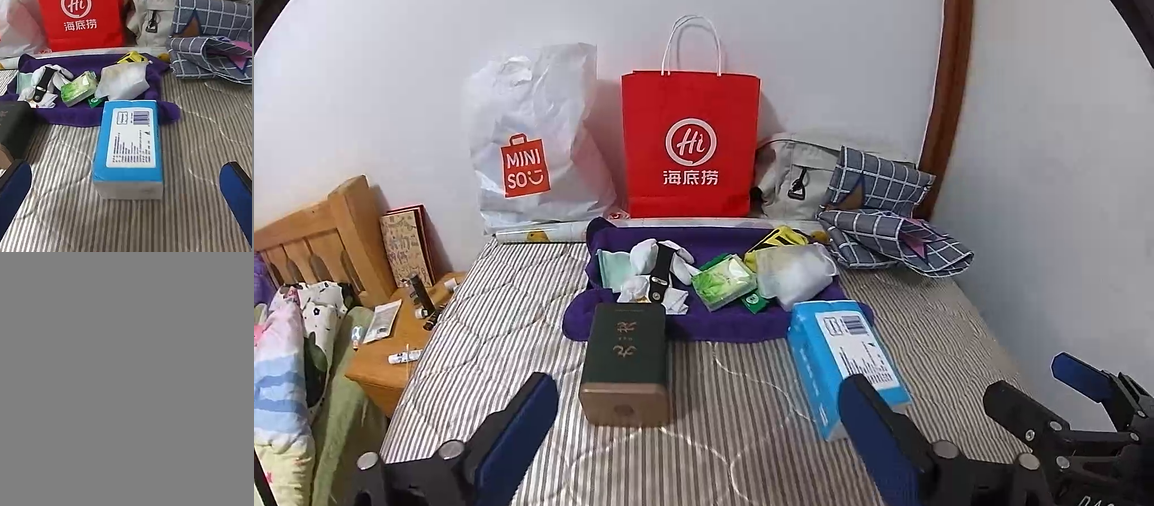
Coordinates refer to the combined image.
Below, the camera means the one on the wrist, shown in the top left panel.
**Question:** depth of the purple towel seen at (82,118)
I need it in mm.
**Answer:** Estimated at 405 millimetres.

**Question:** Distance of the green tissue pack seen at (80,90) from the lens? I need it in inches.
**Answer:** Close to 17.6 inches.

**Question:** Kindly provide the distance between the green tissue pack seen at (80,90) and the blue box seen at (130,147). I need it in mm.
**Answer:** Best guess: 199 millimetres.

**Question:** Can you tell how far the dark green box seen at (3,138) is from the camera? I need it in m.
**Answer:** The camera is 0.319 metres from the dark green box seen at (3,138).

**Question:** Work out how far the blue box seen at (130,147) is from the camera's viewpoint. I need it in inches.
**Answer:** It's about 11.7 inches away.

